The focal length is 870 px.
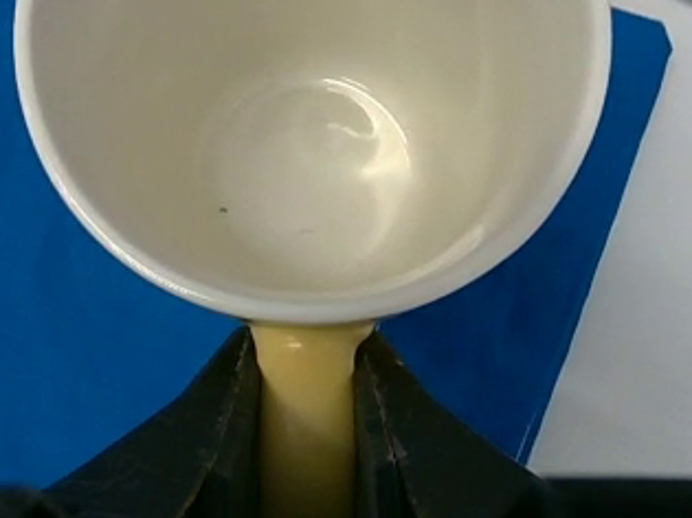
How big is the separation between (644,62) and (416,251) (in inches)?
4.45

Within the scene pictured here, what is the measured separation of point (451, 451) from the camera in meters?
0.090

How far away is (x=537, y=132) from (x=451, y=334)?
10.0 cm

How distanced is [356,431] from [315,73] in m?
0.071

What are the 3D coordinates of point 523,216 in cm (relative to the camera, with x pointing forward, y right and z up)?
(11.1, 2.2, 0.5)

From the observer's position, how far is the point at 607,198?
0.729 feet

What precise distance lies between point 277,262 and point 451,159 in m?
0.035

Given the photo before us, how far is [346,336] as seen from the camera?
0.123 meters

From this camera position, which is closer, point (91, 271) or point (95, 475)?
point (95, 475)

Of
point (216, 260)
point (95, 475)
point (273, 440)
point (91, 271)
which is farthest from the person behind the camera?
point (91, 271)

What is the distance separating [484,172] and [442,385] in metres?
0.090

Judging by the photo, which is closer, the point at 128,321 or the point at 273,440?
the point at 273,440

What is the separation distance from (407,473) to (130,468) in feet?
0.087

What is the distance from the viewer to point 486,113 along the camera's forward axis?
0.139 meters

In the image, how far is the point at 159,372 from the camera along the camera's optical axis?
0.211 m

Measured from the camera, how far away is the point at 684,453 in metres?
0.223

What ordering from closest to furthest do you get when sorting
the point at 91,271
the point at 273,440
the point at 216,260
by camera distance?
the point at 273,440 → the point at 216,260 → the point at 91,271

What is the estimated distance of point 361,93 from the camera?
15.9 cm

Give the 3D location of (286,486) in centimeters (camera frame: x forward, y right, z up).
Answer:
(12.2, -0.8, -3.2)

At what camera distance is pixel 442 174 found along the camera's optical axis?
15.1cm

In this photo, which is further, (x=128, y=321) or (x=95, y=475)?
(x=128, y=321)

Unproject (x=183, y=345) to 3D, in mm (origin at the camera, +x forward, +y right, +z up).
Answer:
(212, -40, -21)

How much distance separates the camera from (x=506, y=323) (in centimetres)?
21.9
